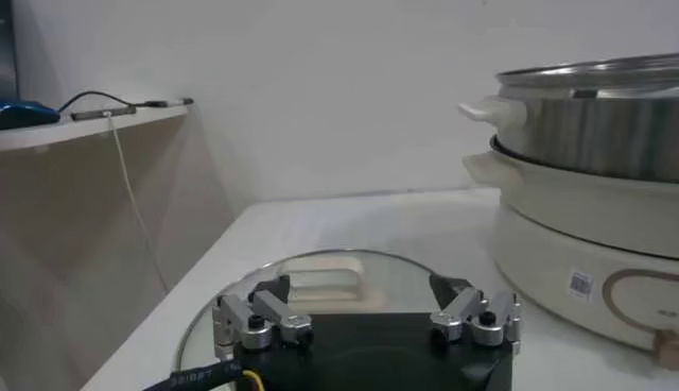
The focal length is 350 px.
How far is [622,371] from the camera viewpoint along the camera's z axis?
269mm

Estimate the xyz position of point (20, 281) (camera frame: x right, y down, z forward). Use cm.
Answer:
(-80.9, 20.6, 86.7)

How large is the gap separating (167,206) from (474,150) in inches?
25.57

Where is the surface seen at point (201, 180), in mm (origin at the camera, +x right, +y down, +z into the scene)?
(-297, -39, 728)

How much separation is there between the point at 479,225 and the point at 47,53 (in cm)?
85.6

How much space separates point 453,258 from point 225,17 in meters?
0.560

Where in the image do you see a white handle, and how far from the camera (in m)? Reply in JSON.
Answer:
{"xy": [325, 286], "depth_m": 0.342}

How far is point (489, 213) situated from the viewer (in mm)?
566

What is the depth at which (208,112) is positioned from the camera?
0.679 metres

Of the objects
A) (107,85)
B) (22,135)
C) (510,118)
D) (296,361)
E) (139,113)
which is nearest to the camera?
(296,361)

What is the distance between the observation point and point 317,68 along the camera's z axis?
0.633 m

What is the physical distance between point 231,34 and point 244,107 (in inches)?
5.11

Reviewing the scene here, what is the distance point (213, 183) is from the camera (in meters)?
0.728

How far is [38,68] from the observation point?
26.78 inches

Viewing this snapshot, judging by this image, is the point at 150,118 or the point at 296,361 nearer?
the point at 296,361

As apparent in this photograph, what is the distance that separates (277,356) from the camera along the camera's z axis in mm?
150

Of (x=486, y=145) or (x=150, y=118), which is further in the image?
(x=486, y=145)

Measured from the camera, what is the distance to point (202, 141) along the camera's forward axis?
0.700 metres
